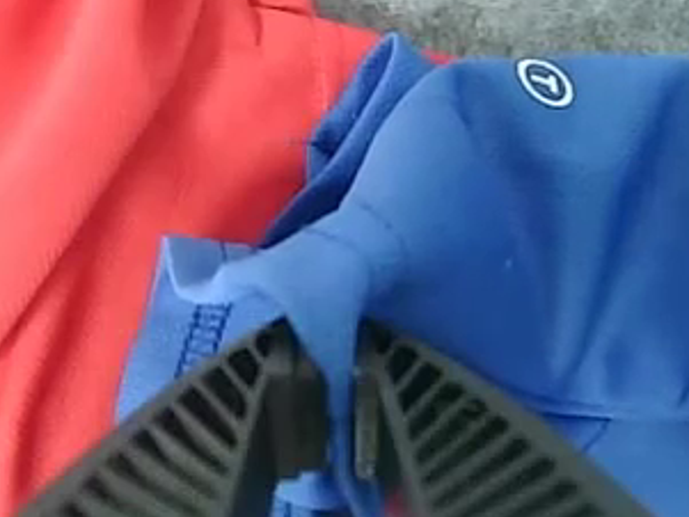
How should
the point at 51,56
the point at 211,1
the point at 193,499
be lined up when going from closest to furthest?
the point at 193,499 → the point at 51,56 → the point at 211,1

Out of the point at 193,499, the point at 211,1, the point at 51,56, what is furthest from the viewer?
the point at 211,1

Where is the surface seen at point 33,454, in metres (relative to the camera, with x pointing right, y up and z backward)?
(-0.061, -0.038, -0.212)

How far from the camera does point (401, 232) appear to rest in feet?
0.481

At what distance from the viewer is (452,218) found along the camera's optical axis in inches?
5.94

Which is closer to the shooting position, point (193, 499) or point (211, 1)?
point (193, 499)

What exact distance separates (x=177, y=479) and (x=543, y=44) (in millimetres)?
181

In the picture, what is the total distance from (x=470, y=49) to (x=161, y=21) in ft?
0.270

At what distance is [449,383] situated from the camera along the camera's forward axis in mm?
116

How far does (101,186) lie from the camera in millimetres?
210

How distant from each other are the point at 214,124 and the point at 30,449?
0.254 ft

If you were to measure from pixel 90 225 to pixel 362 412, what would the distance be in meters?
0.114

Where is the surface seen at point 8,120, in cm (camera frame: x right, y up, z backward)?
(-6.6, 2.7, -20.5)

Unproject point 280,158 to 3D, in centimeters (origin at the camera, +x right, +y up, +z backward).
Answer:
(-1.5, 2.3, -23.5)

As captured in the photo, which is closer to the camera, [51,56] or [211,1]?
[51,56]

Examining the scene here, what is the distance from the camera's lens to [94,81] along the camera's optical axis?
0.667 feet

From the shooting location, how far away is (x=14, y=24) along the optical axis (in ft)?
0.683

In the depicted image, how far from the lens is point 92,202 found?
8.28 inches

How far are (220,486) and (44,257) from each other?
0.383ft

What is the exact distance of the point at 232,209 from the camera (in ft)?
0.762

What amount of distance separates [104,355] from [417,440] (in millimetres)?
125

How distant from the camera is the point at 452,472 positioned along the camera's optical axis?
10.3 centimetres
